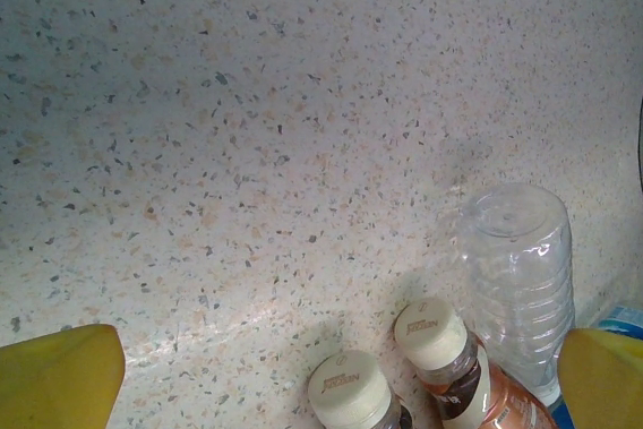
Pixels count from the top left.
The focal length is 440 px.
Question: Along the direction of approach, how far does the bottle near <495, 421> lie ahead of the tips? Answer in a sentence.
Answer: The along-axis distance from the fingertips to the bottle near <495, 421> works out to 0.073 meters.

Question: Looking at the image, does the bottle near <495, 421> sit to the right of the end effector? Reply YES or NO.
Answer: YES

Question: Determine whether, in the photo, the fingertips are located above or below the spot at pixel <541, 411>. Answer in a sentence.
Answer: The fingertips appear above the spot at pixel <541, 411> in the photo.

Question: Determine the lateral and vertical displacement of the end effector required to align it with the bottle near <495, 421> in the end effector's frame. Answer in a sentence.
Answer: To center the bottle near <495, 421> on the tool axis, the gripper moves 0.077 meters right and 0.126 meters down.

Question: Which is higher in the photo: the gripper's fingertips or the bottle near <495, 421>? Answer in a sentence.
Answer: The gripper's fingertips are higher in the photo.

